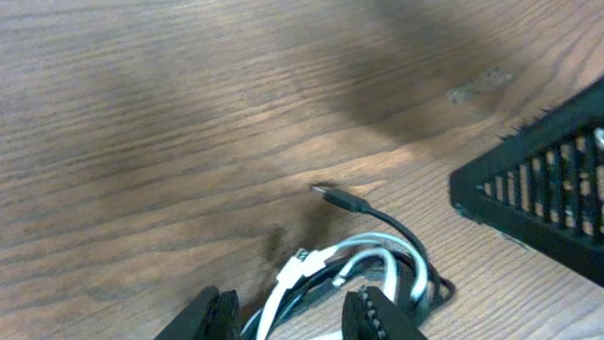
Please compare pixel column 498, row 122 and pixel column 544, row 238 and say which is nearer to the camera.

pixel column 544, row 238

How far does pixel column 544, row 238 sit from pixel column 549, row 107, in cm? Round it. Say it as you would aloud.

thirty-one centimetres

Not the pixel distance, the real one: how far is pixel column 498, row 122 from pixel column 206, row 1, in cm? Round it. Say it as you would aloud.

twenty-seven centimetres

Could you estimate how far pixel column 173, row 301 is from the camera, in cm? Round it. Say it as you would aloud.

twenty-three centimetres

